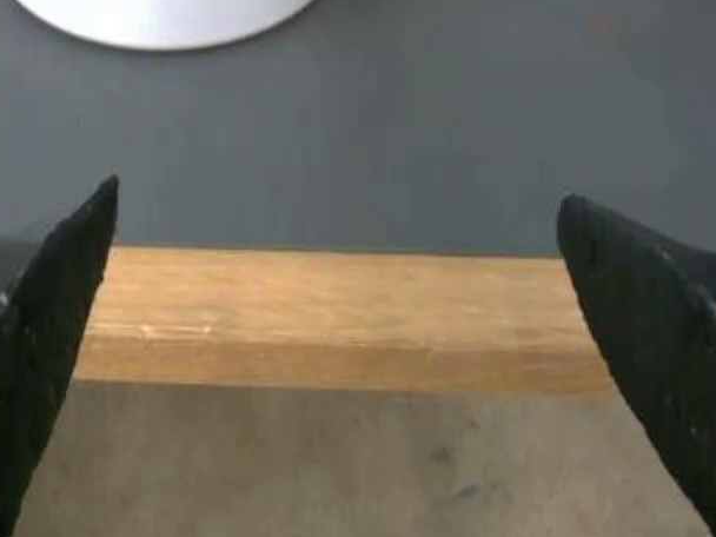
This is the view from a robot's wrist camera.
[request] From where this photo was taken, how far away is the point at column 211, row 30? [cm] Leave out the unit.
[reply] 23.6
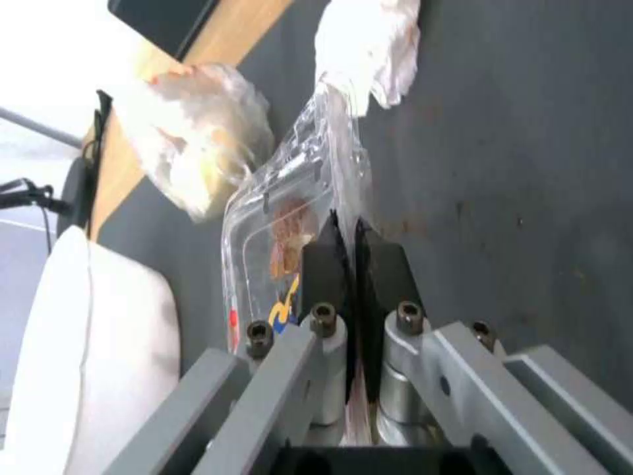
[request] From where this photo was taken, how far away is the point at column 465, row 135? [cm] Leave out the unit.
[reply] 17.3
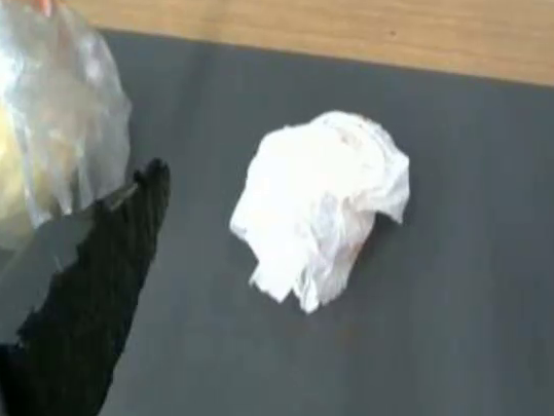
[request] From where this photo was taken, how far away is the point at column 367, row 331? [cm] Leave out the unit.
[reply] 23.5
